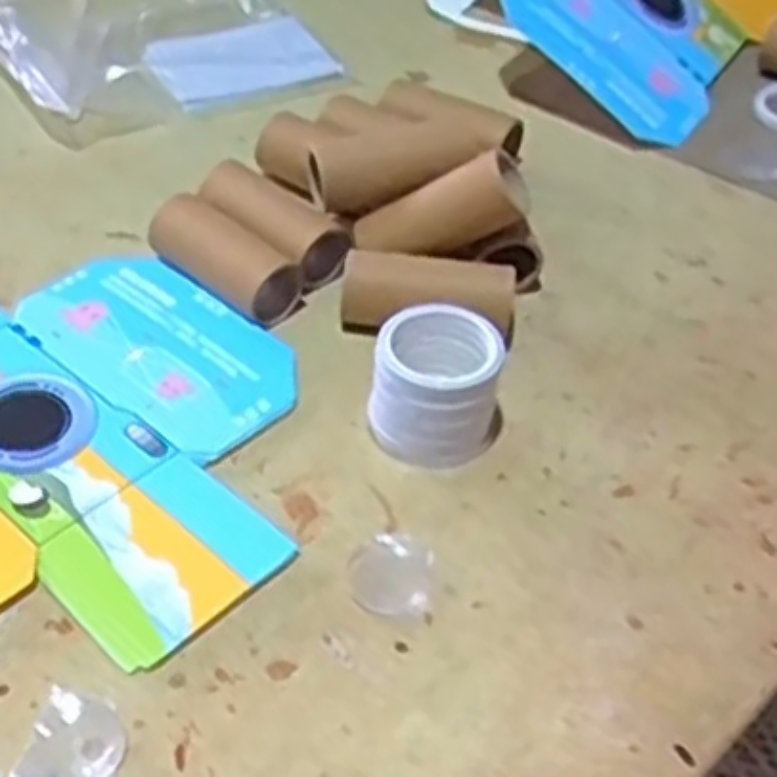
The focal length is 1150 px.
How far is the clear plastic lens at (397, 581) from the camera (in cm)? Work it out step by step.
Edge pixels: (348, 575), (435, 576)
Real size ≈ 3.1 cm
Apparent size = √((435 - 348)² + (576 - 575)²) = 87 px
Depth = focal length × real size / apparent size = 1150 × 3.1 / 87 = 41.0 cm
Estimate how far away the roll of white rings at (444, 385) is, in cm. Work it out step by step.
Edge pixels: (436, 302), (436, 468)
Real size ≈ 6.5 cm
Apparent size = 468 - 302 = 166 px
Depth = focal length × real size / apparent size = 1150 × 6.5 / 166 = 45.0 cm
